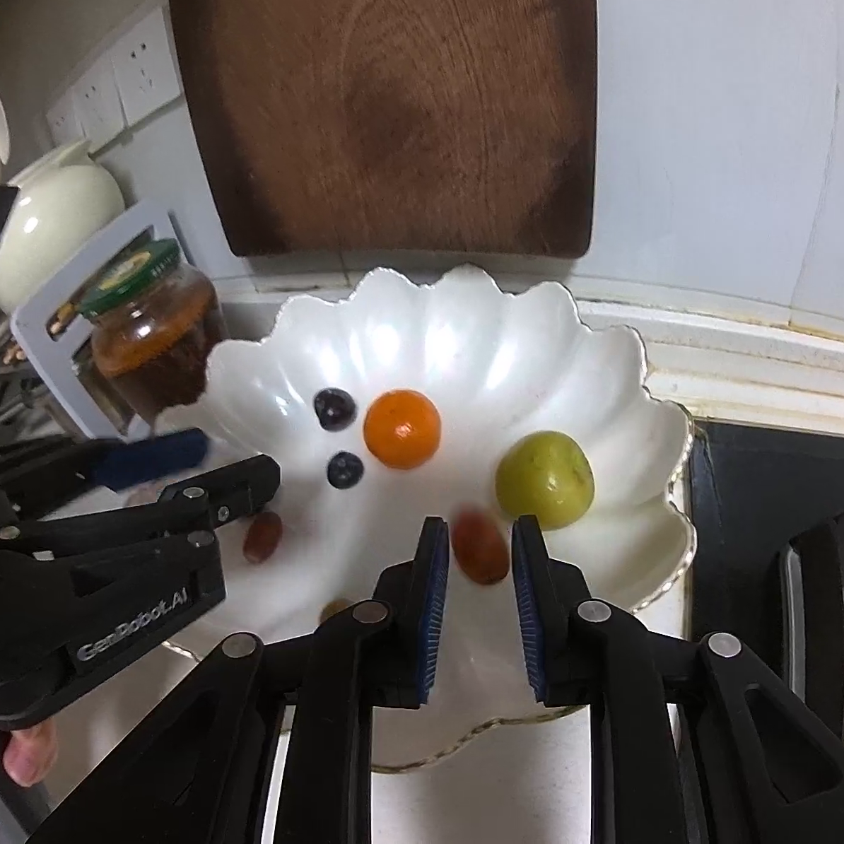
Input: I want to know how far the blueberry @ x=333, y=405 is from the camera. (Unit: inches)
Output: 10.4in.
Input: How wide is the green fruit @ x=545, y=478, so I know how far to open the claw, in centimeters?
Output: 4.6cm.
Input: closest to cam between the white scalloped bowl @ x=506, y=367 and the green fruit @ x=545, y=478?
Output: The green fruit.
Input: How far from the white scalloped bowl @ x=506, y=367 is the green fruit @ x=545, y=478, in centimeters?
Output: 11.0cm.
